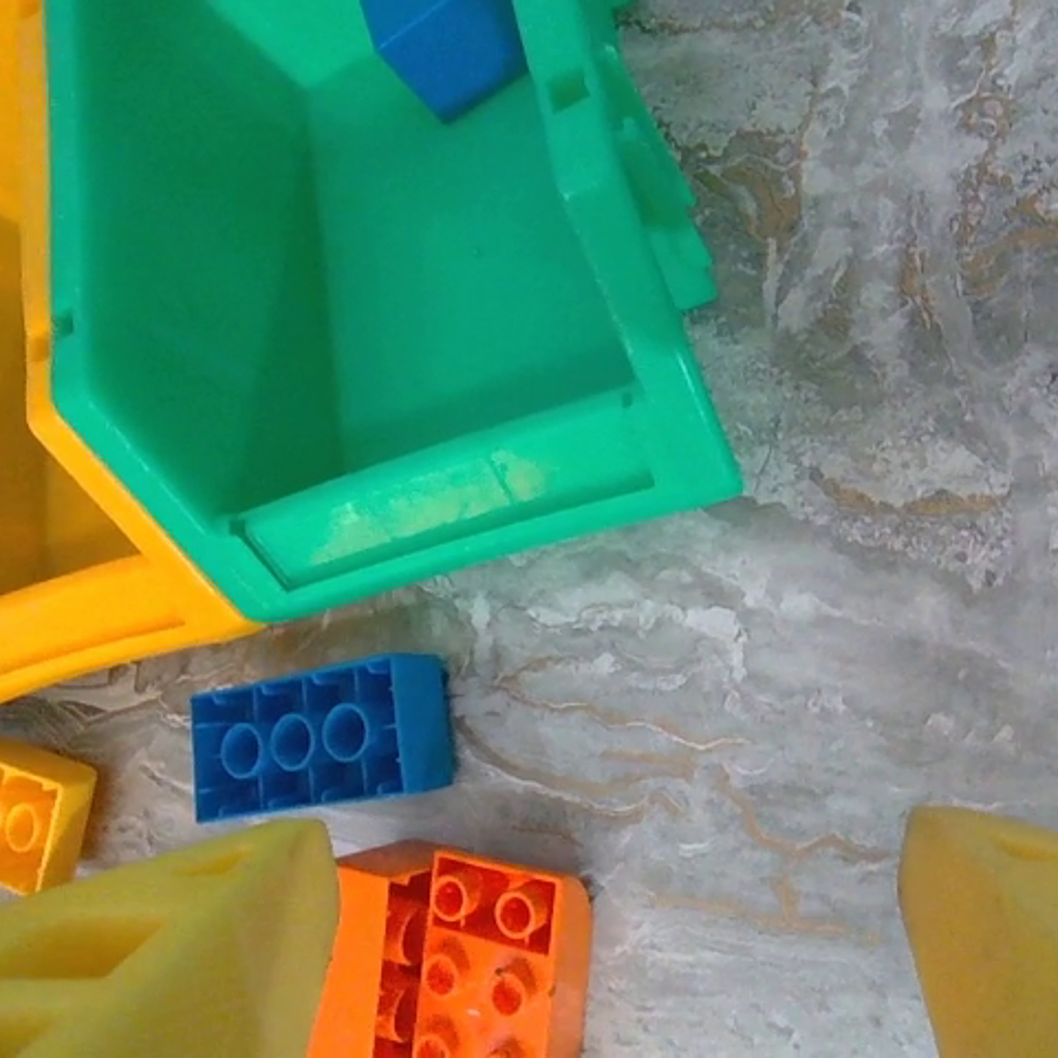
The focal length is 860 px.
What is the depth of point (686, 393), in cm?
15.2
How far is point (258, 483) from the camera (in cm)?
19.9
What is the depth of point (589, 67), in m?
0.133
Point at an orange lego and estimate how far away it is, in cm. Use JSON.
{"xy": [1, 805], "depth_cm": 24.3}
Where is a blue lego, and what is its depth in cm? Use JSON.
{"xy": [344, 732], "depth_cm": 20.3}
